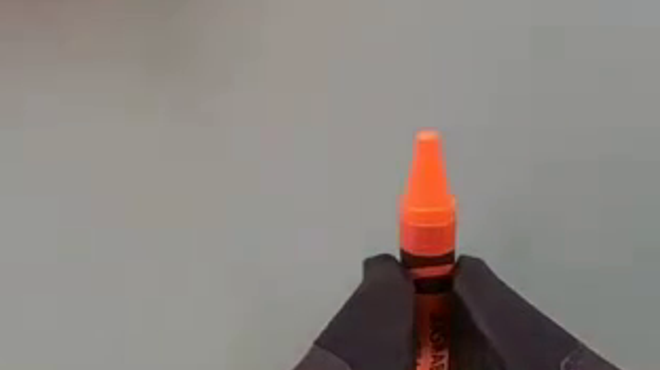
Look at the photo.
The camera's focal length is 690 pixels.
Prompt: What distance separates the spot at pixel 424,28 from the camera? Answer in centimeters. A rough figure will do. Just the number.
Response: 18

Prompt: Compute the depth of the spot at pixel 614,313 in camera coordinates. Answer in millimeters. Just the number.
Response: 158

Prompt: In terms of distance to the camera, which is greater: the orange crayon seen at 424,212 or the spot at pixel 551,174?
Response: spot at pixel 551,174

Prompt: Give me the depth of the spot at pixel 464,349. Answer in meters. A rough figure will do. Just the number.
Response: 0.08

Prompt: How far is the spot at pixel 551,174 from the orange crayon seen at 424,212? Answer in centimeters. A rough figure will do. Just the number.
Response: 8

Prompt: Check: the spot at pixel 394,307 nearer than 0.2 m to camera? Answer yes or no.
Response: yes

